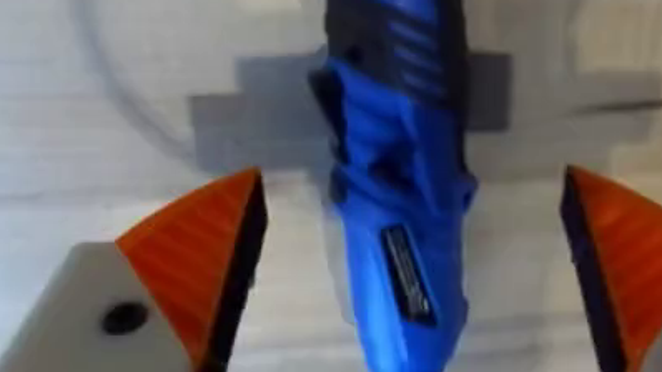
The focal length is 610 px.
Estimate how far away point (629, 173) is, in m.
0.274
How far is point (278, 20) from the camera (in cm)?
22.2
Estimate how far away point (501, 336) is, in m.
0.310
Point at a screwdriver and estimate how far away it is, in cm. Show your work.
Location: (391, 186)
Opposite edges: (330, 141), (464, 131)
Size in the image = sqrt((464 - 330)^2 + (141 - 131)^2) = 134 px
Real size ≈ 4.8 cm
Depth = focal length * real size / size in the image = 610 * 4.8 / 134 = 21.9 cm
